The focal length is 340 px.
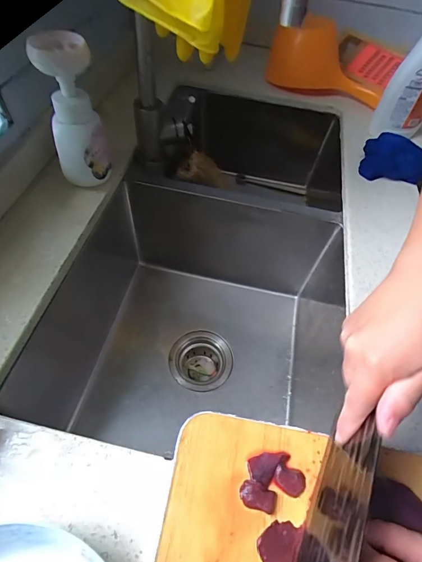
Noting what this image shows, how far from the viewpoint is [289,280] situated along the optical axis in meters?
0.68

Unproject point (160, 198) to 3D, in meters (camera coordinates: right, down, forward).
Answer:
(-0.082, -0.134, 0.550)

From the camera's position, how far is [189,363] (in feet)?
2.06

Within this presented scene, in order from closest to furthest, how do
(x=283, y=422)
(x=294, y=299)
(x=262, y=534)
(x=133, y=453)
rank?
(x=262, y=534), (x=133, y=453), (x=283, y=422), (x=294, y=299)

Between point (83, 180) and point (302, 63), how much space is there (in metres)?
0.56

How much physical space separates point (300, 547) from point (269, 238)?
0.45 meters

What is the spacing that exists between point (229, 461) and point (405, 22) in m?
1.01

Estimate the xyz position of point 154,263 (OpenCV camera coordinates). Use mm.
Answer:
(-113, -35, 674)

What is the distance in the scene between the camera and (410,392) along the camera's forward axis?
229 mm

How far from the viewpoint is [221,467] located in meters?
0.29

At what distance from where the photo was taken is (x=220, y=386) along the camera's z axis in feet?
1.84

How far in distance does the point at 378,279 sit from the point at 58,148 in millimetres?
448

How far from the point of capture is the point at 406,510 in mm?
265

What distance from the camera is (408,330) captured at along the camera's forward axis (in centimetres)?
23.2

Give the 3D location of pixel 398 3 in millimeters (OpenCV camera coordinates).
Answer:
(419, -623, 754)

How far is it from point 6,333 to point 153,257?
0.34 m

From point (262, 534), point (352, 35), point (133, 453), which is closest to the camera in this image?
point (262, 534)

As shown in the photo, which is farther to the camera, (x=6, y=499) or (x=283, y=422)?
(x=283, y=422)

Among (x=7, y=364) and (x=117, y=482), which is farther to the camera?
(x=7, y=364)

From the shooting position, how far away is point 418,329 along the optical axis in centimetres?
23.1

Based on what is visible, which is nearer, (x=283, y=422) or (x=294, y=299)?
(x=283, y=422)

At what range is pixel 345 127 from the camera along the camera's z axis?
66.2cm

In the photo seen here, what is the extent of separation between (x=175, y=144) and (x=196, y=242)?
172 millimetres
